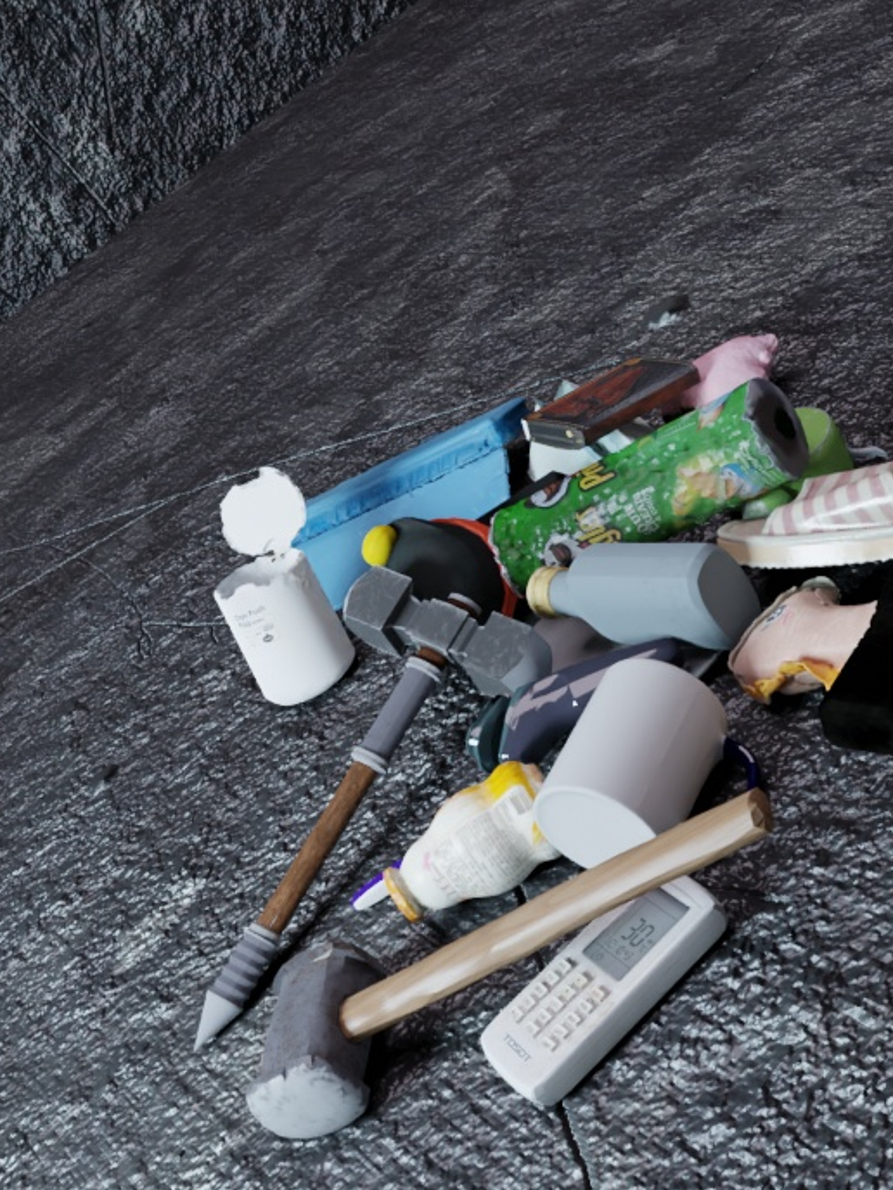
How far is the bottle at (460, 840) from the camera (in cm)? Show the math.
Edges: (383, 885), (542, 782)
Real size ≈ 10.9 cm
Apparent size = √((542 - 383)² + (885 - 782)²) = 189 px
Focal length ≈ 1590 px
Depth = focal length · real size / apparent size = 1590 · 10.9 / 189 = 91.7 cm
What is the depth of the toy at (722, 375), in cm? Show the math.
Edges: (683, 392), (778, 346)
Real size ≈ 8.1 cm
Apparent size = √((778 - 683)² + (392 - 346)²) = 106 px
Depth = focal length · real size / apparent size = 1590 · 8.1 / 106 = 121.5 cm
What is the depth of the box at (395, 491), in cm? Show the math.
Edges: (306, 555), (529, 411)
Real size ≈ 22.1 cm
Apparent size = √((529 - 306)² + (555 - 411)²) = 265 px
Depth = focal length · real size / apparent size = 1590 · 22.1 / 265 = 132.6 cm
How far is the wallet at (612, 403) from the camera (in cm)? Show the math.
Edges: (531, 442), (686, 362)
Real size ≈ 12.9 cm
Apparent size = √((686 - 531)² + (442 - 362)²) = 174 px
Depth = focal length · real size / apparent size = 1590 · 12.9 / 174 = 117.9 cm
